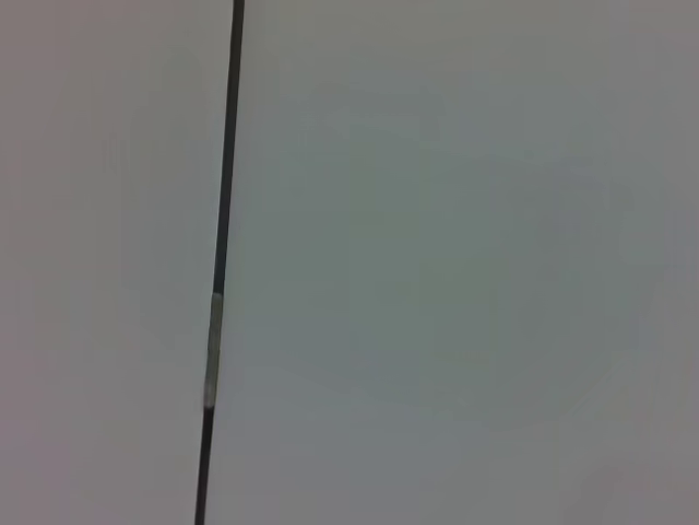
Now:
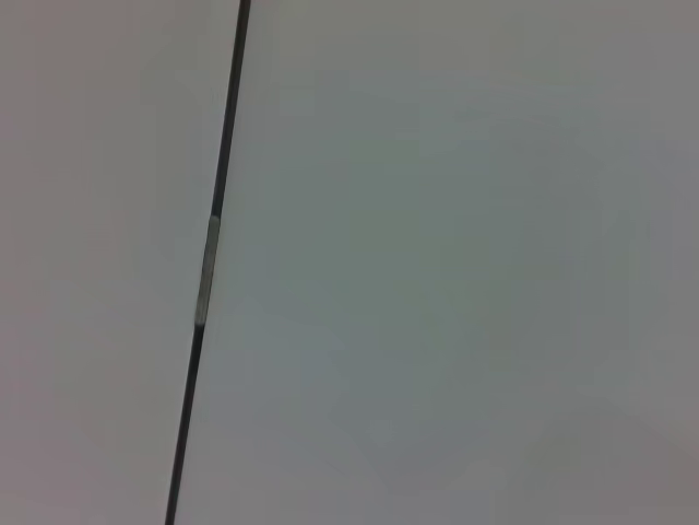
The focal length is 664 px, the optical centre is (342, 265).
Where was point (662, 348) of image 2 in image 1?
[690, 390]
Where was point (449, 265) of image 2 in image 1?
[464, 322]
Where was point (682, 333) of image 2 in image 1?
out of view
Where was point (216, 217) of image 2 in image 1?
[219, 294]
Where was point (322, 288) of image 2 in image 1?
[334, 356]
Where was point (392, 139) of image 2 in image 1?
[396, 197]
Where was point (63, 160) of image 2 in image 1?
[56, 247]
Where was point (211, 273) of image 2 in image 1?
[217, 351]
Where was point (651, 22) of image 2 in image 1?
[653, 57]
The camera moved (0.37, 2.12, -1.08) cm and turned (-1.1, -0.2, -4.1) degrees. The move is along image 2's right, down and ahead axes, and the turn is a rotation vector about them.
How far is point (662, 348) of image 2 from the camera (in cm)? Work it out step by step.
Same point in image 1: (690, 390)
Lens distortion: small
Without the rotation = (690, 390) rotated by (1.1, 0.2, 4.1) degrees = (682, 402)
Disparity in y = 402 - 348 = 54 px
Pixels from centre = 402 - 265 = 137 px
Depth = (focal length * move down - pixels from centre * move ahead) / disparity = (664 * 2.12 - 137 * (-1.08)) / 54 = (1407.68 - (-147.96)) / 54 = 1555.64 / 54 = 28.8 cm
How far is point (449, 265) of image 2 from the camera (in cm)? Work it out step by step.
Same point in image 1: (464, 322)
Lens distortion: small
Without the rotation = (464, 322) rotated by (1.1, 0.2, 4.1) degrees = (462, 318)
Disparity in y = 318 - 265 = 53 px
Pixels from centre = 318 - 265 = 53 px
Depth = (focal length * move down - pixels from centre * move ahead) / disparity = (664 * 2.12 - 53 * (-1.08)) / 53 = (1407.68 - (-57.24)) / 53 = 1464.92 / 53 = 27.6 cm
